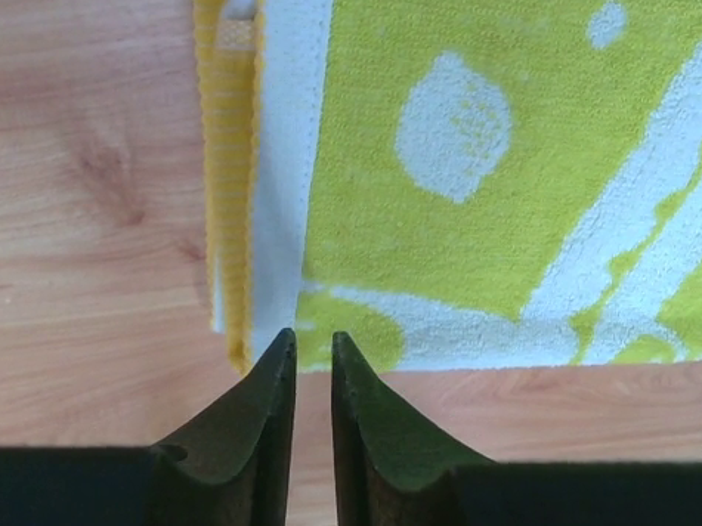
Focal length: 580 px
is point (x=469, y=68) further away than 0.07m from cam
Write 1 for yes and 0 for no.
1
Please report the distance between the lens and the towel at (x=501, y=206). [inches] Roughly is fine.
6in
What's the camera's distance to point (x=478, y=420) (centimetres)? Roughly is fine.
24cm
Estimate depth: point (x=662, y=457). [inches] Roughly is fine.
11in
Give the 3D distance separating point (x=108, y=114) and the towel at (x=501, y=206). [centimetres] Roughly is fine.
11cm
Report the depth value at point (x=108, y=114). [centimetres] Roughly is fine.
14cm
